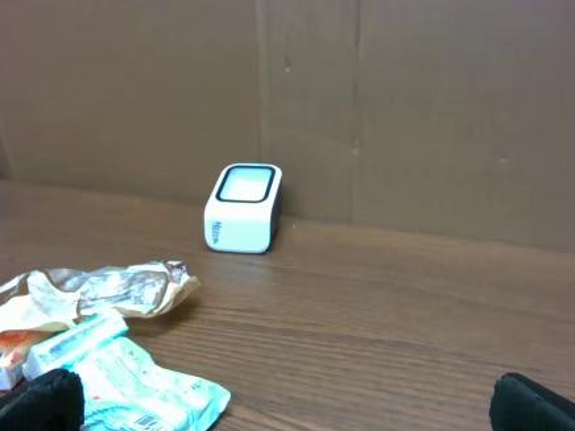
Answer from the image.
**Question:** For alignment with the teal packet at (x=153, y=406), is a rightward move of the end effector required? Write 1 for yes and 0 for no.
**Answer:** 0

**Question:** Is the teal packet at (x=153, y=406) still farther away than 7.3 inches along the line the tool tip is pointing? Write 1 for yes and 0 for no.
**Answer:** 0

